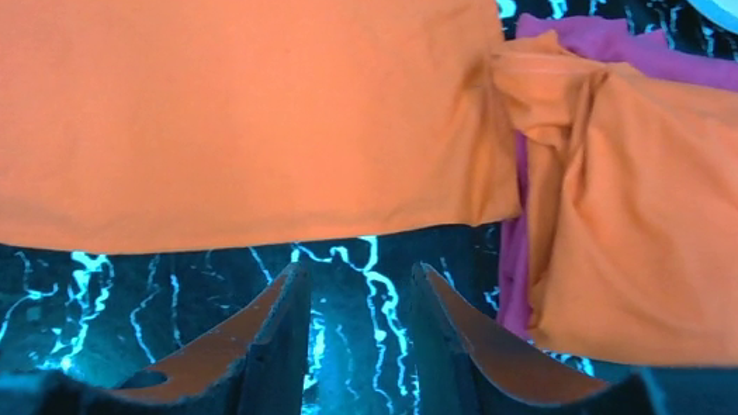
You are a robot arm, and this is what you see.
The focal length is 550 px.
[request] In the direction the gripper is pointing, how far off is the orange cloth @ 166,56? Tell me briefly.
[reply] About 9.3 inches.
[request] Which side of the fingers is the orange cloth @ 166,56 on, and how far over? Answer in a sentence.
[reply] That's 5.2 inches to the left.
